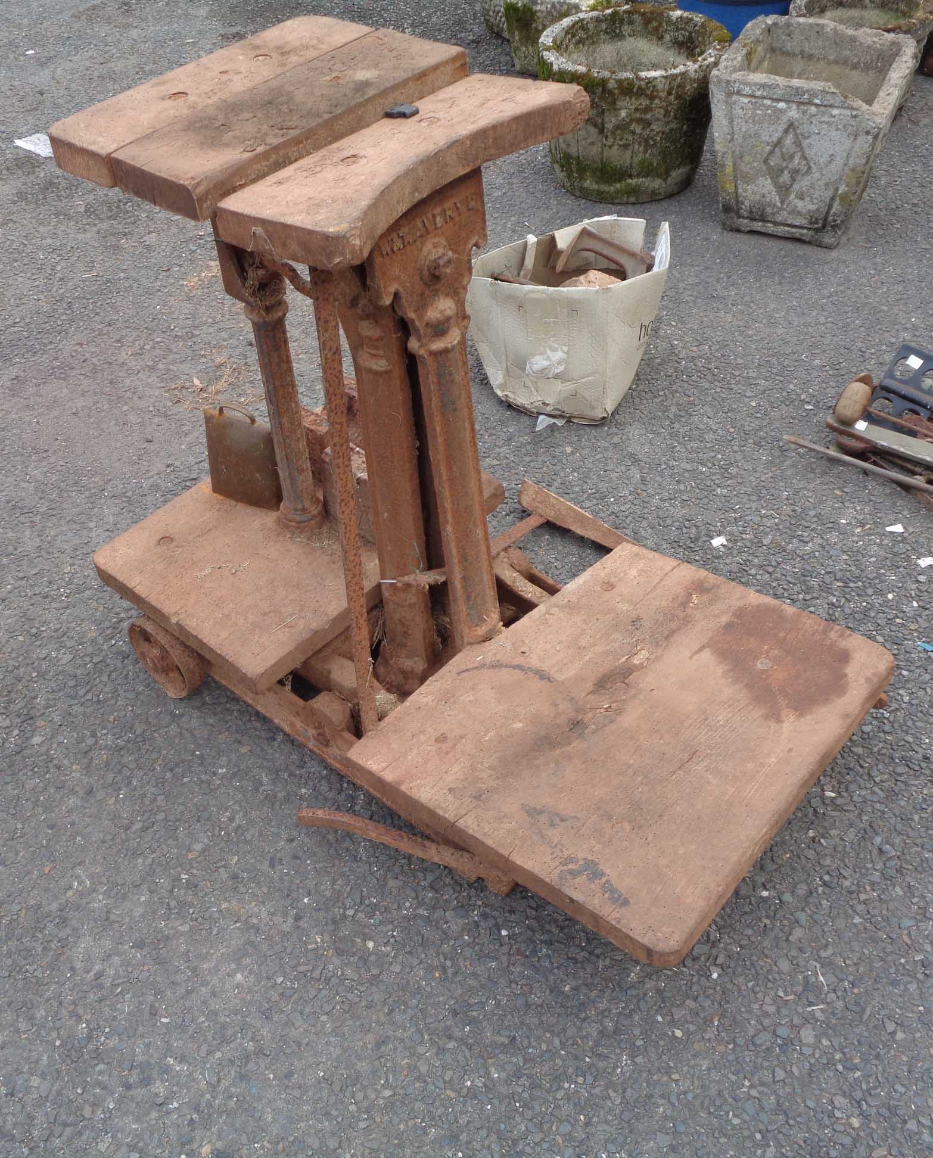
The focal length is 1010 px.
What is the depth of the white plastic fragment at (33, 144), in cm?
606.6
